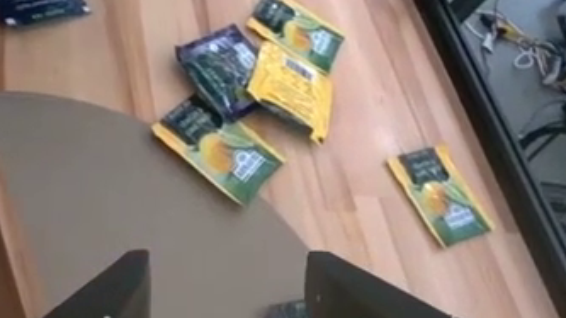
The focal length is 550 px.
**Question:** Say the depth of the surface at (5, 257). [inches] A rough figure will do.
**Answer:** 8 in

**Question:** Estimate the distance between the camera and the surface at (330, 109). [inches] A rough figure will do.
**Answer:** 17 in

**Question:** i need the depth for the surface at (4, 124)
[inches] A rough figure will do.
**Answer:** 11 in

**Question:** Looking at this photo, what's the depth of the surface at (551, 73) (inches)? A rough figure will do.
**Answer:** 100 in

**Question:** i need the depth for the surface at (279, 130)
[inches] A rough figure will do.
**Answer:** 16 in

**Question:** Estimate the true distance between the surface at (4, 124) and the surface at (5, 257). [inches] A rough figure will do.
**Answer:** 4 in

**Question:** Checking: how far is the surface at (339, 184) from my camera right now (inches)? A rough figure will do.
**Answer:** 16 in

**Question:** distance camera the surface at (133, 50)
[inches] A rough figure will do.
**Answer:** 14 in

